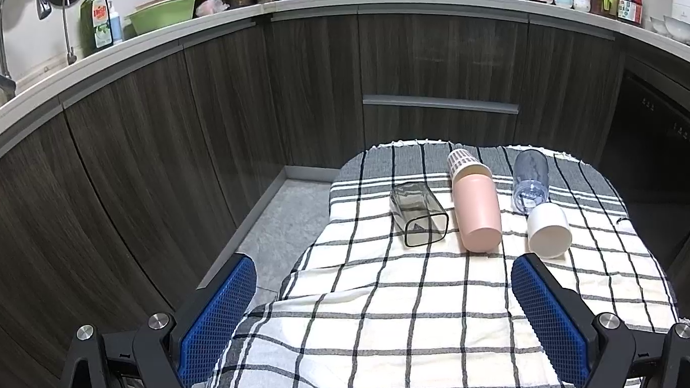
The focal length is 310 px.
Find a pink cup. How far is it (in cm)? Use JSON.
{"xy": [475, 195], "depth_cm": 44.8}
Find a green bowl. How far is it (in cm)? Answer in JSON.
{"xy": [173, 11], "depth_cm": 84.3}
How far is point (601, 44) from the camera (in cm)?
85.0
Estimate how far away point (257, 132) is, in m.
1.126
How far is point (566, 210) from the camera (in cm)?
49.8
